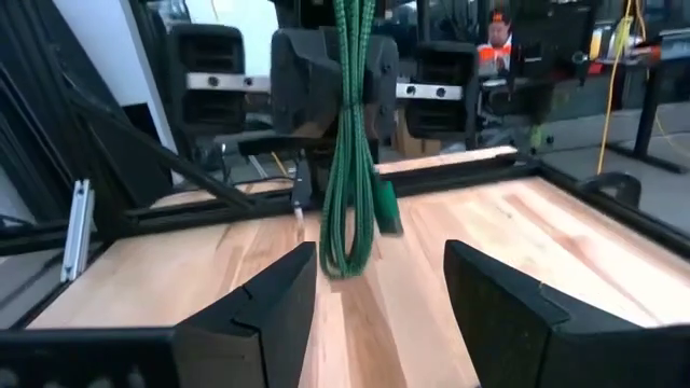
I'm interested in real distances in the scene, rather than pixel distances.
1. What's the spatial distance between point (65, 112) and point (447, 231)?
About 559 mm apart.
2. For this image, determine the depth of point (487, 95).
About 2745 mm from the camera.
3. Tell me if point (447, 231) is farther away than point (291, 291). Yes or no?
yes
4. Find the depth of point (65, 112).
The depth is 484 mm.
